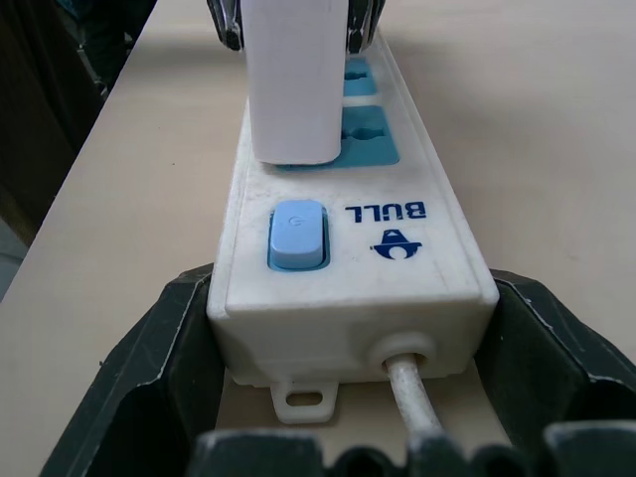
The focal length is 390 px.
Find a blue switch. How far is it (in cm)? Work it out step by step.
Pixel: (295, 234)
Endpoints: (270, 233), (326, 236)
Apparent size = sqrt((326 - 270)**2 + (236 - 233)**2) = 56 px
Real size ~ 1.1 cm
Distance = focal length * real size / apparent size = 390 * 1.1 / 56 = 7.7 cm
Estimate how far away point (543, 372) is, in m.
0.064
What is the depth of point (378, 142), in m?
0.104
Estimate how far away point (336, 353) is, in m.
0.078
